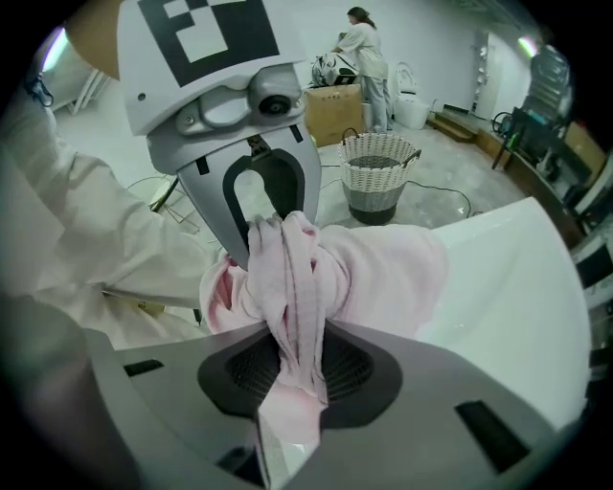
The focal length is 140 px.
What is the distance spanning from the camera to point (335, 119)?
1.241 meters

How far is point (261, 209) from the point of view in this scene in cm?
115.6

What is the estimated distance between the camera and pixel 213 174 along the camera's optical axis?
0.071 meters

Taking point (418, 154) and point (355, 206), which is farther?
point (355, 206)

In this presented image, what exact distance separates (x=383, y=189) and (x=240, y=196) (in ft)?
4.159

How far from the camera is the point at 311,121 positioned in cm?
126.7

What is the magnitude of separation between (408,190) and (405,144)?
1.401 feet

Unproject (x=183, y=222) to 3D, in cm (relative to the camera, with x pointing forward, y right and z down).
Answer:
(143.1, -142.7, -31.5)

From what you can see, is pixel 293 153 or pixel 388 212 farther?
pixel 388 212

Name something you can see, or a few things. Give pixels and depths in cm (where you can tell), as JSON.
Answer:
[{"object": "cardboard box", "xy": [335, 100]}, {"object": "person", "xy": [364, 48]}, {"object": "basket", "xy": [378, 176], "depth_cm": 50.7}, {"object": "cloth", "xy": [383, 268]}]

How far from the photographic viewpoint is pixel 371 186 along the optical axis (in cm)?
56.6

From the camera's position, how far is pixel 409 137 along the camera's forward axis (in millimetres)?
1334

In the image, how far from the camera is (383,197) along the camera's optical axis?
0.620m

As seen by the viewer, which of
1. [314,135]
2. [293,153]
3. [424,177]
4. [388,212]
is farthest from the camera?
[314,135]

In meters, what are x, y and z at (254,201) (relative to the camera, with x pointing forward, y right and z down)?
(1.234, -0.436, -0.428)

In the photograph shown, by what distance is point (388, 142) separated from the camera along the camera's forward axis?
2.115 feet

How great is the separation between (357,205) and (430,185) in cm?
80.3
